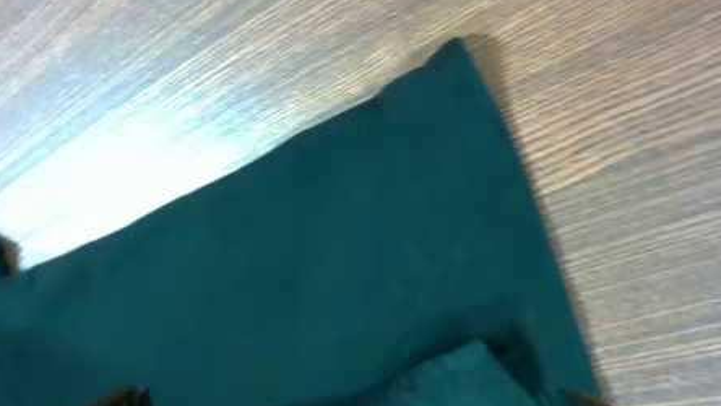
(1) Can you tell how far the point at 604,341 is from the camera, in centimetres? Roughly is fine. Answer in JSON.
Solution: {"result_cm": 23}
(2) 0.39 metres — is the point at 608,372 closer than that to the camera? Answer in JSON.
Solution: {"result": true}
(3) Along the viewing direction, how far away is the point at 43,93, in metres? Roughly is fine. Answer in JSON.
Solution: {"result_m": 0.35}
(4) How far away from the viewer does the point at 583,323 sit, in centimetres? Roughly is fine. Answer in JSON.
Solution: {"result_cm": 23}
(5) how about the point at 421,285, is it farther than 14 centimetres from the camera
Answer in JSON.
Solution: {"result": true}
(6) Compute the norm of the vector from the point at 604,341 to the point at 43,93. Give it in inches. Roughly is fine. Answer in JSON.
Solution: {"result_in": 15}
